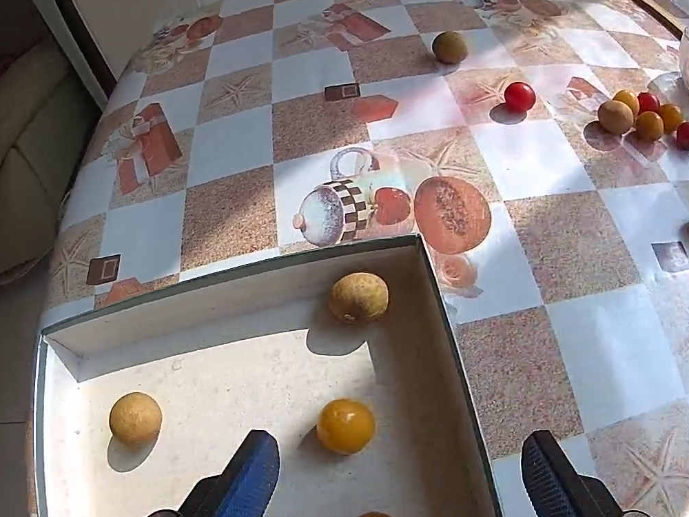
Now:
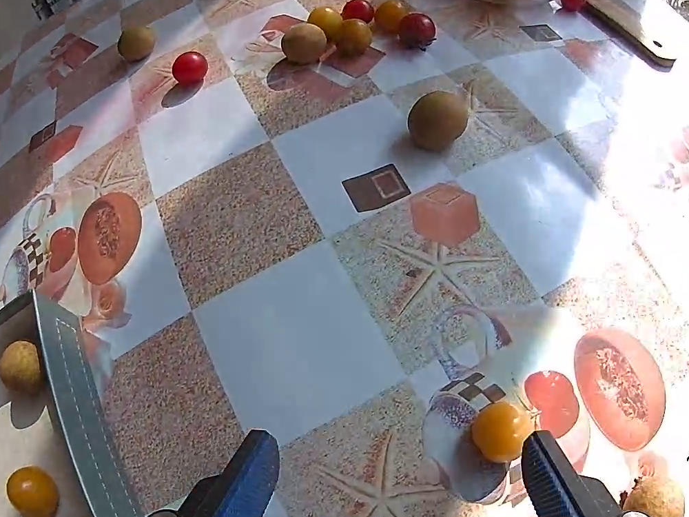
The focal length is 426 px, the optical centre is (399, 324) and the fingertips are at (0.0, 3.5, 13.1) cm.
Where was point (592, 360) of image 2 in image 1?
out of view
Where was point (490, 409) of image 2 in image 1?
out of view
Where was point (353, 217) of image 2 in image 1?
[659, 273]
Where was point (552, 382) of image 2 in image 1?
out of view
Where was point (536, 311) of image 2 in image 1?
out of view
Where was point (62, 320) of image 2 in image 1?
[434, 274]
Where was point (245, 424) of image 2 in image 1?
[580, 404]
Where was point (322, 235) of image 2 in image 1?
[641, 279]
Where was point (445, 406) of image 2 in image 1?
out of view
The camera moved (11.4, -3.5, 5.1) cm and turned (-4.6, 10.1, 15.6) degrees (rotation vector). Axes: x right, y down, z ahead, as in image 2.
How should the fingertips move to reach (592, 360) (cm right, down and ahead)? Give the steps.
Match in image 1: out of view, so can't triangulate
Depth ≈ 16.0 cm
Right of the camera ≈ 7.8 cm
Down from the camera ≈ 1.4 cm
Offset = (right, down, depth) - fingertips = (7.8, 1.4, 16.0) - (0.0, 3.5, 13.1) = (7.8, -2.1, 2.9) cm
Between the fingers? no
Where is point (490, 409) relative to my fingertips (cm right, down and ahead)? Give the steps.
Match in image 1: out of view, so can't triangulate
Depth ≈ 14.2 cm
Right of the camera = (x - centre x) × depth / focal length = (490 - 399) × 14.2 / 426 = 3.0 cm
Down from the camera = (y - centre y) × depth / focal length = (409 - 324) × 14.2 / 426 = 2.8 cm
Offset = (right, down, depth) - fingertips = (3.0, 2.8, 14.2) - (0.0, 3.5, 13.1) = (3.0, -0.7, 1.1) cm
Between the fingers? maybe
